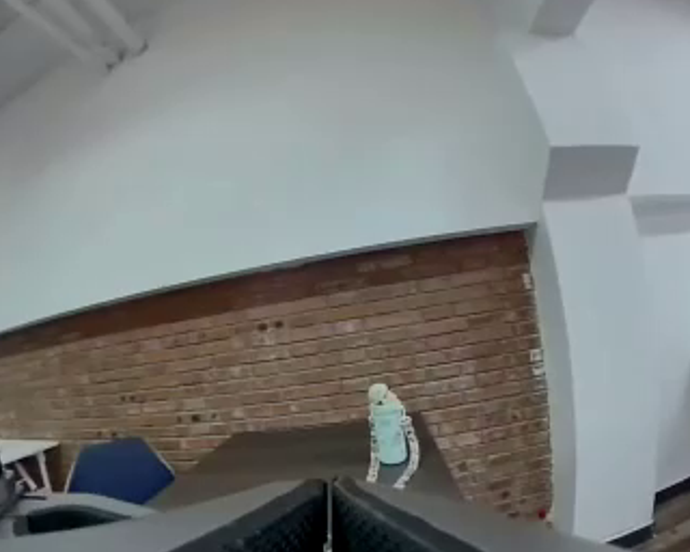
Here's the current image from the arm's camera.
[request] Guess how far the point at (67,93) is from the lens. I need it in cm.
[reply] 152.9
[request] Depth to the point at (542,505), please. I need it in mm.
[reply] 1200
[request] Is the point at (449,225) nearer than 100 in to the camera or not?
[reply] yes
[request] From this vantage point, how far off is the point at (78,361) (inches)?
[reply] 56.1
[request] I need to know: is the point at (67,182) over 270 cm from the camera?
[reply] no
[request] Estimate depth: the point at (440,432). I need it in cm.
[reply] 128.4
